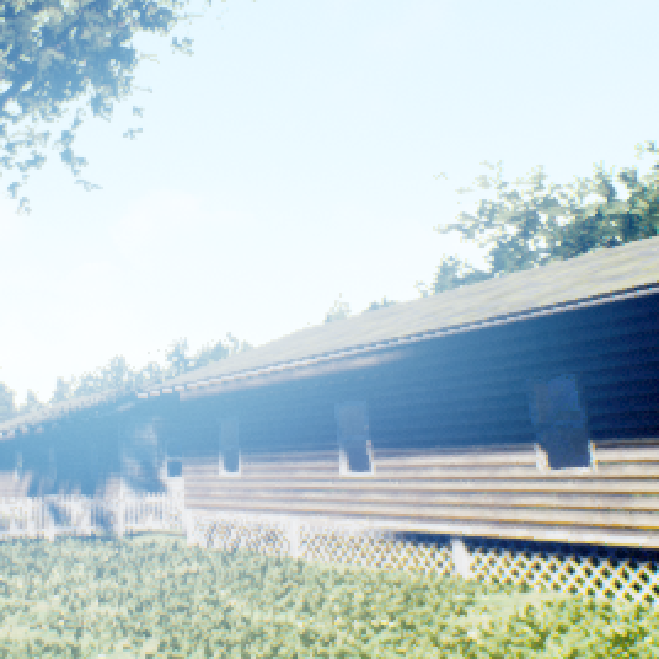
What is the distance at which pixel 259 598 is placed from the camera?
13.7 m

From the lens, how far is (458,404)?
15949mm

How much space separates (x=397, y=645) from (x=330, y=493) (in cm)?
806

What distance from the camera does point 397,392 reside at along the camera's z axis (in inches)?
675

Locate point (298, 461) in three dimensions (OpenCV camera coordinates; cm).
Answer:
(-93, 307, 1952)

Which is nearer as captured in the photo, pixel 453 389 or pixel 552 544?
pixel 552 544

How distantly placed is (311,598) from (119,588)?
144 inches

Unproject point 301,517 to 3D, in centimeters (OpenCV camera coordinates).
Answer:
(-87, 431, 1918)

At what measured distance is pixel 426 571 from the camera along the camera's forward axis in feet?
54.3

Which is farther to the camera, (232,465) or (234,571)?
(232,465)

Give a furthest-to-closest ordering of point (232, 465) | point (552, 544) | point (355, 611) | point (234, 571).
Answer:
point (232, 465) → point (234, 571) → point (552, 544) → point (355, 611)

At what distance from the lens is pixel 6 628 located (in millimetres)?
11181

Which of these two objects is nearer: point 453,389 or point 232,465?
point 453,389

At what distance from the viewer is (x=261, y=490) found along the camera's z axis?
20.6 meters

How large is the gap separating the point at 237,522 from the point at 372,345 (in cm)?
812

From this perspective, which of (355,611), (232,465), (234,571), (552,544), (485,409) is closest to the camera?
(355,611)

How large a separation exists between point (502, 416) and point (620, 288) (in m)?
3.88

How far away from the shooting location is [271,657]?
9.64m

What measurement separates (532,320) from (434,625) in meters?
5.43

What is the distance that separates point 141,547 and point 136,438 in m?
9.35

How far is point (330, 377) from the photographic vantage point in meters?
18.7

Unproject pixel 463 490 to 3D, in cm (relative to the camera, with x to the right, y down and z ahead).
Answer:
(224, 288, 1581)

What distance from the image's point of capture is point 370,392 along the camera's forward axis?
699 inches
